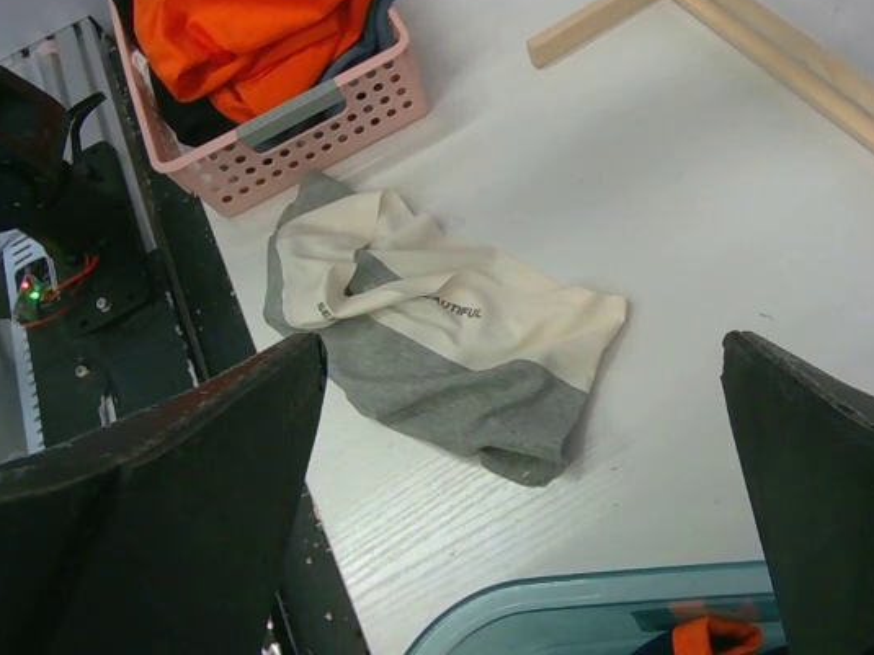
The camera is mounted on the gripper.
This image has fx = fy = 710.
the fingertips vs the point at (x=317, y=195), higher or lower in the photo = lower
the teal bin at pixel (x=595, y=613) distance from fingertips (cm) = 22.6
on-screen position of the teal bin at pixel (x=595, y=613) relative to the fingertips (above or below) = below
